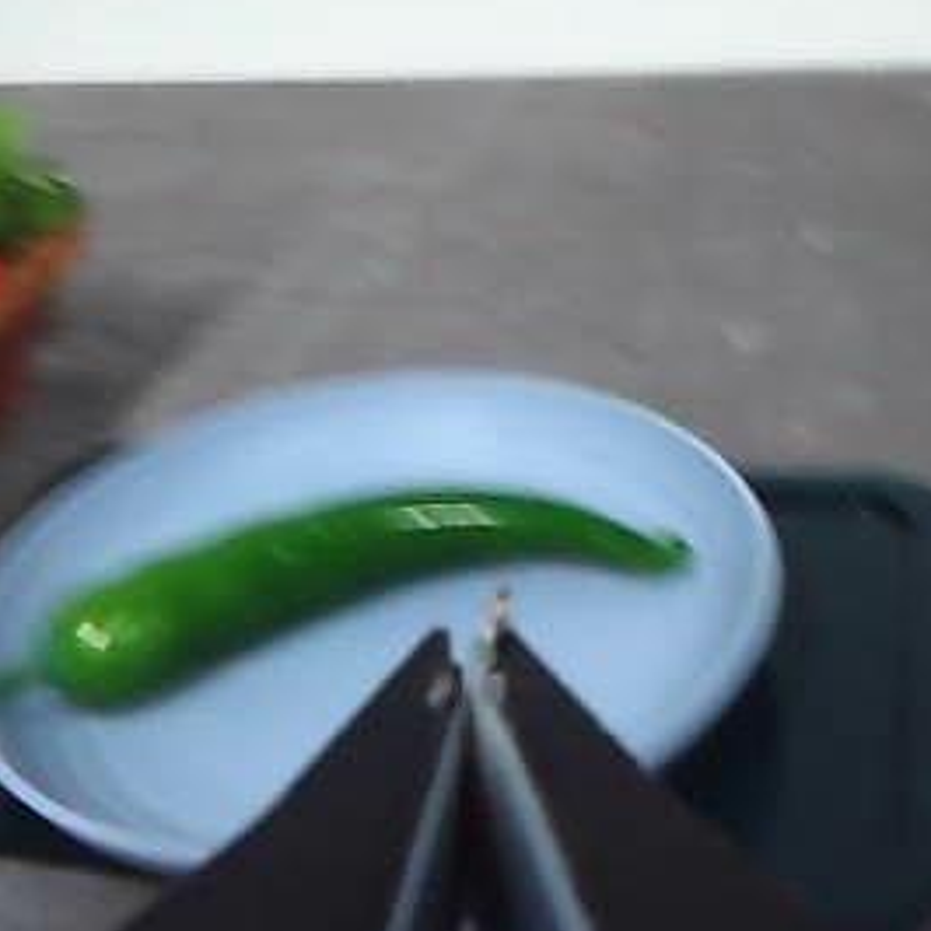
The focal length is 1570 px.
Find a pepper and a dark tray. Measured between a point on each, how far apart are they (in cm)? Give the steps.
Pepper: at (141, 631), depth ≈ 37.6 cm
Dark tray: at (834, 771), depth ≈ 35.0 cm
Difference in the image plane ≈ 16.1 cm
Depth difference = 37.6 − 35.0 = 2.6 cm
Total distance = √(difference in the image plane² + depth difference²) = √(16.1² + 2.6²) = 16.3 cm
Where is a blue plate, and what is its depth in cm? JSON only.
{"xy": [155, 782], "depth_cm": 36.4}
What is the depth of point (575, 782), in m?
0.100
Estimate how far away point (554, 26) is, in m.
0.766
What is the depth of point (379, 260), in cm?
61.4
